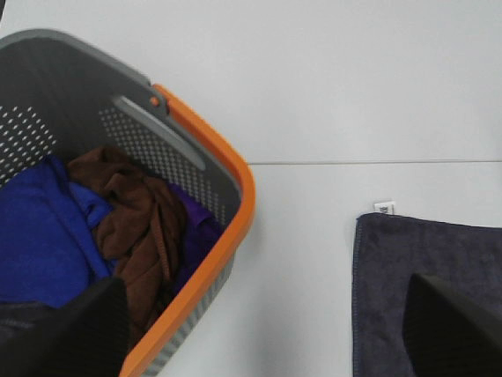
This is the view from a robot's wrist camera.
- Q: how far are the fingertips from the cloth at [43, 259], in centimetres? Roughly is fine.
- My estimate: 36 cm.
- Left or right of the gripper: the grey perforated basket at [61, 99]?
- Easy: left.
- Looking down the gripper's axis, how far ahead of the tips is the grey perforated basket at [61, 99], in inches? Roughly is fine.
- 13 in in the pointing direction.
